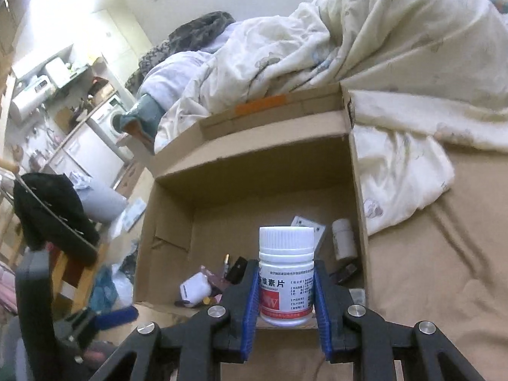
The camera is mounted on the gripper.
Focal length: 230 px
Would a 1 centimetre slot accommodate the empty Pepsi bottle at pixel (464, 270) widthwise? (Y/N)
not in view
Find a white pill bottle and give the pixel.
(286, 275)
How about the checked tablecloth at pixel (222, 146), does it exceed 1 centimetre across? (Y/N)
no checked tablecloth visible
